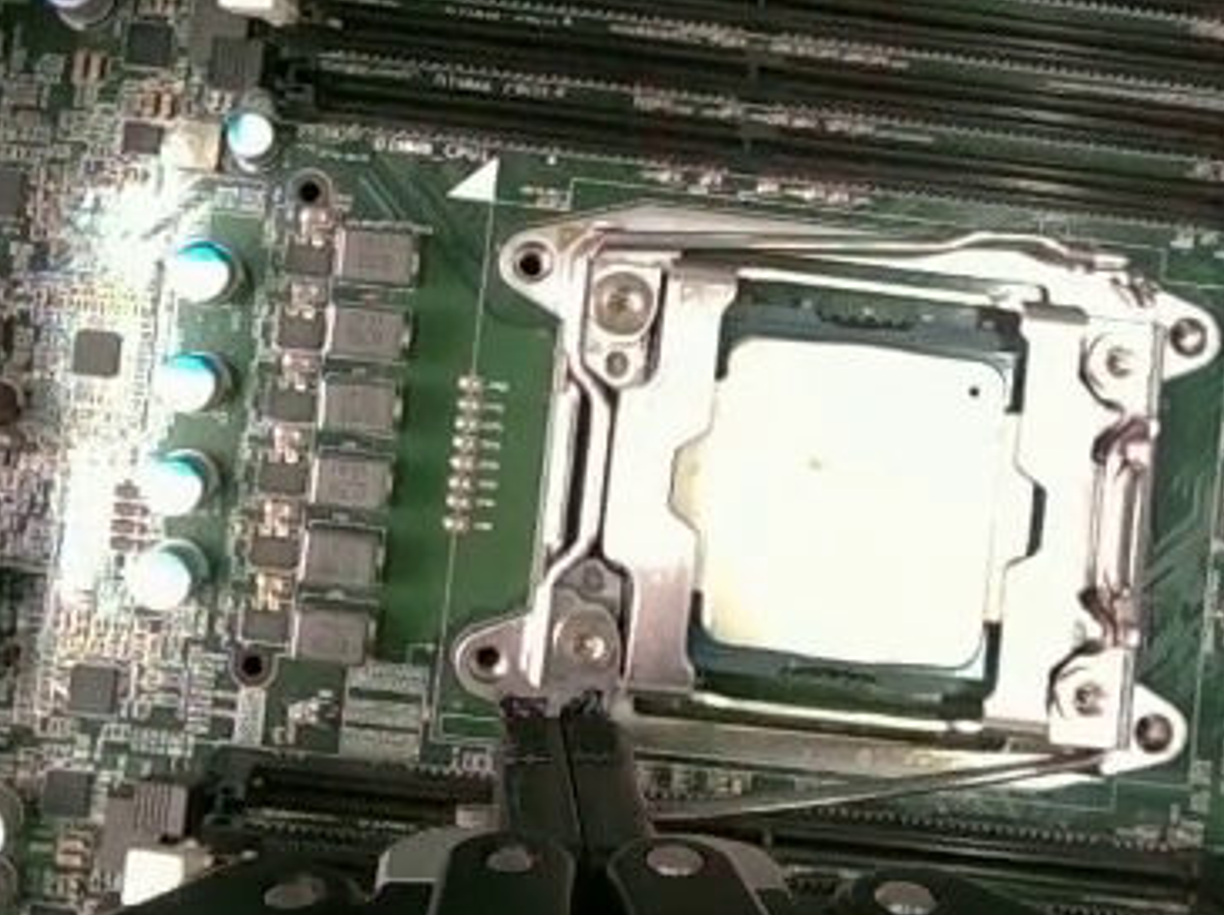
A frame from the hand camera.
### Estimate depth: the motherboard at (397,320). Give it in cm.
about 18.2cm

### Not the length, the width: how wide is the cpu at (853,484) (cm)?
about 4.9cm

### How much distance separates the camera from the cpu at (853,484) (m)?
about 0.182m

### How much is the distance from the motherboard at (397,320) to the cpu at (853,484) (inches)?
about 2.6in

